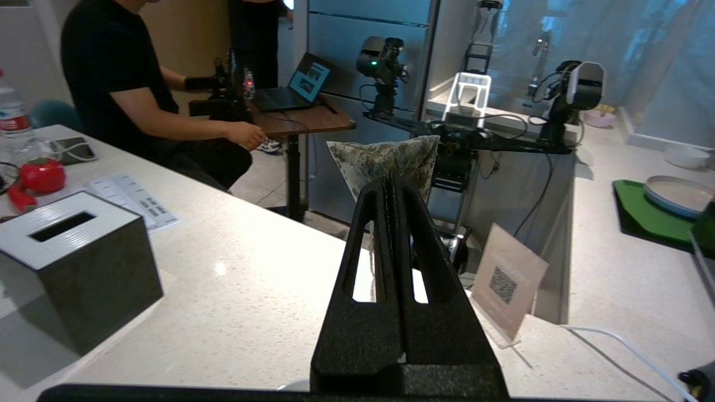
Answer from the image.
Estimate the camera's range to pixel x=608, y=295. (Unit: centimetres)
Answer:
about 64.7 cm
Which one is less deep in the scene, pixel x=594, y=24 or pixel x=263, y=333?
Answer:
pixel x=263, y=333
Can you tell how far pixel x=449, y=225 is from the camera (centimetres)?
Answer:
about 163.3 cm
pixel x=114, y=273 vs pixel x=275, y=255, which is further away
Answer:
pixel x=275, y=255
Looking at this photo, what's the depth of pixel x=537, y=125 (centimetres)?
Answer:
about 141.3 cm
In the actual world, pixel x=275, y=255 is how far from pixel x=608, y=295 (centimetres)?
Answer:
about 61.2 cm
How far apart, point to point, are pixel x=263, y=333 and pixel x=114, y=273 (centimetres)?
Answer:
about 21.6 cm
